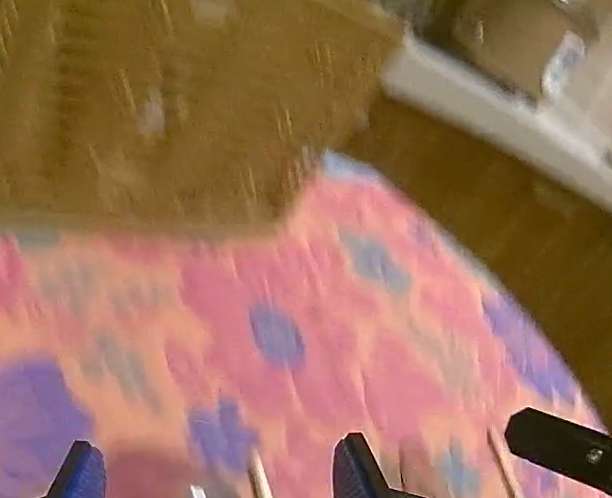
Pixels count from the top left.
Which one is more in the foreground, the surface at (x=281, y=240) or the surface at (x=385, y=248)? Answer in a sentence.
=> The surface at (x=281, y=240) is nearer the lens.
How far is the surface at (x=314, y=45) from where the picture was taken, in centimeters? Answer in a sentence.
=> The depth is 24.2 centimeters.
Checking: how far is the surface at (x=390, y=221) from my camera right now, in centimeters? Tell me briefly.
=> Maybe 45.2 centimeters.
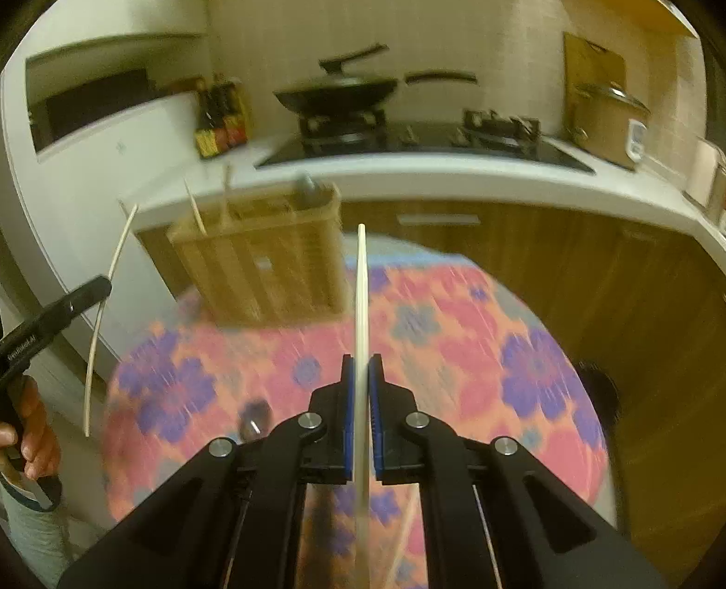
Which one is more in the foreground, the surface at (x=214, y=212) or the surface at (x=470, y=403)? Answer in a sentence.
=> The surface at (x=470, y=403) is nearer the lens.
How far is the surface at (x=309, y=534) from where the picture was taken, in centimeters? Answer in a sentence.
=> The depth is 17.1 centimeters.
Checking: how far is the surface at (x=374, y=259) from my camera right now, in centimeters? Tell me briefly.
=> Maybe 42.0 centimeters.
